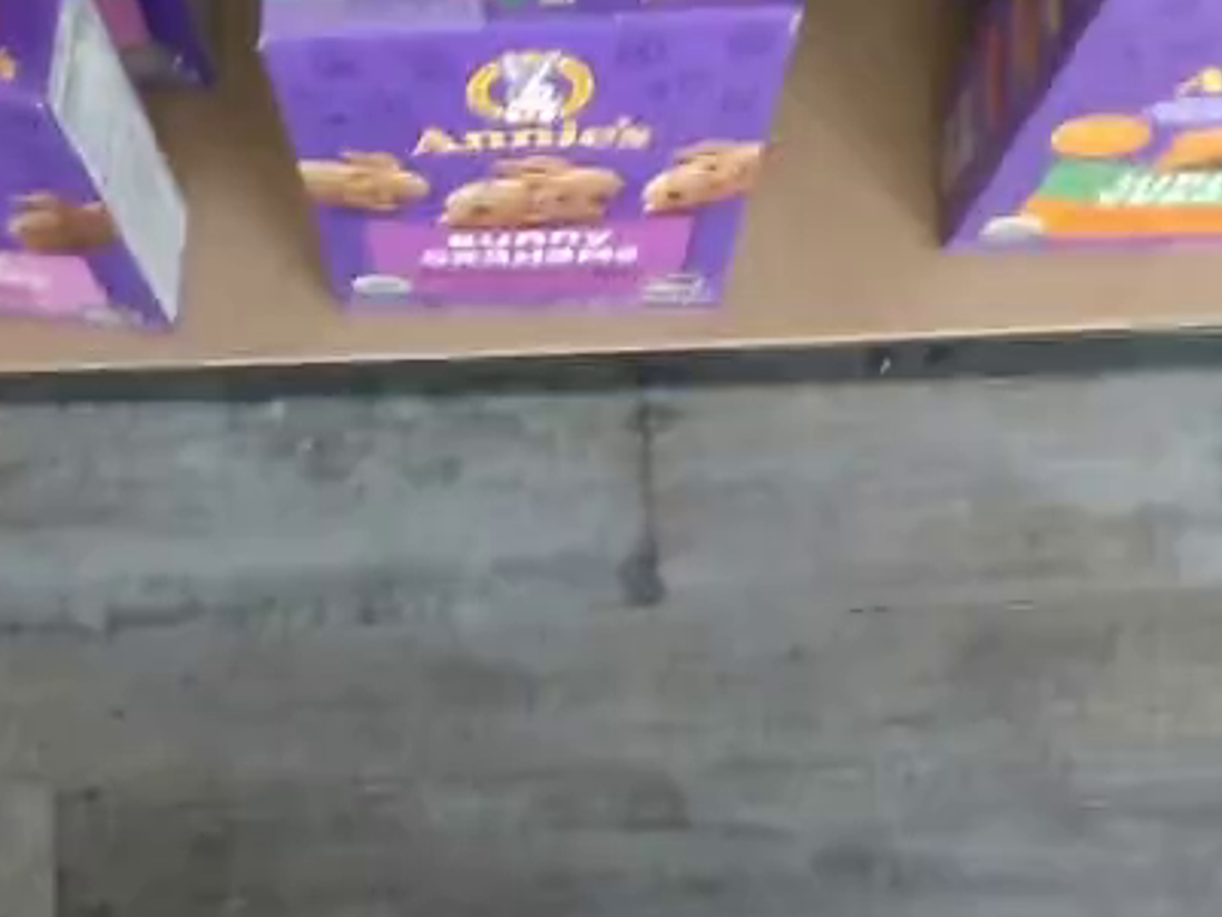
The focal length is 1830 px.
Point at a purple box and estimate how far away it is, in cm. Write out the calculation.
Position in the image: (519, 138)
Edges: (291, 132), (766, 132)
Size in the image = 766 - 291 = 475 px
Actual size ~ 13.5 cm
Depth = focal length * actual size / size in the image = 1830 * 13.5 / 475 = 52.0 cm
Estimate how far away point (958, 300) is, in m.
0.664
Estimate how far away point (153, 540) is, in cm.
73.1
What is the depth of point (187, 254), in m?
0.672
